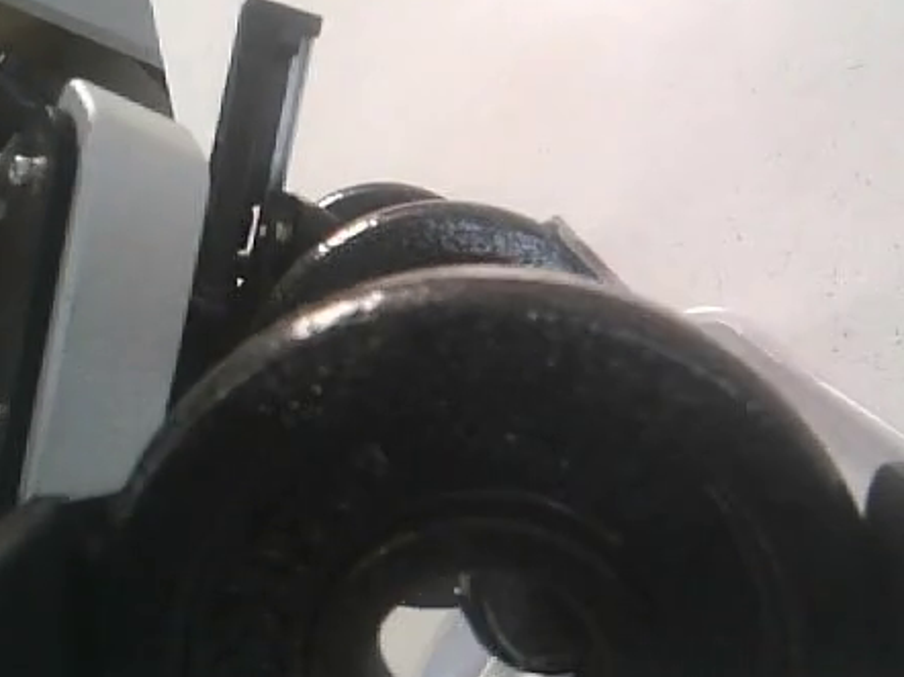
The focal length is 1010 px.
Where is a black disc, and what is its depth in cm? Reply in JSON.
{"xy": [532, 428], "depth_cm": 9.9}
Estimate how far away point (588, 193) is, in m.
0.406
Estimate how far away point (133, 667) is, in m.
0.102
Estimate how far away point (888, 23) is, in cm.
33.8
